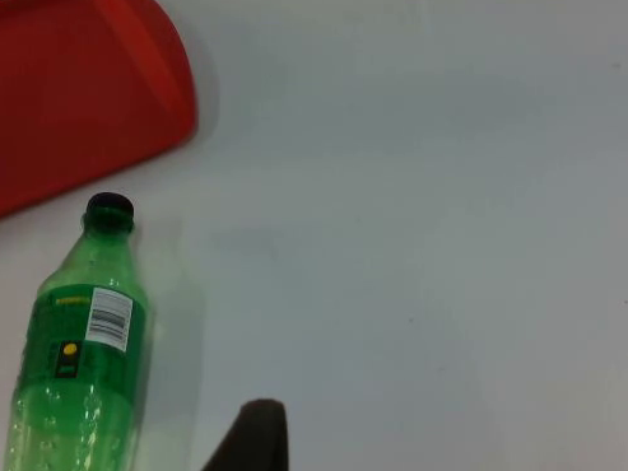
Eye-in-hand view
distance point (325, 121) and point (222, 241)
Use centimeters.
13.1 centimetres
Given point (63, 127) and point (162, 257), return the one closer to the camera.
Point (162, 257)
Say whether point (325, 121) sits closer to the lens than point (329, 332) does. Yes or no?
No
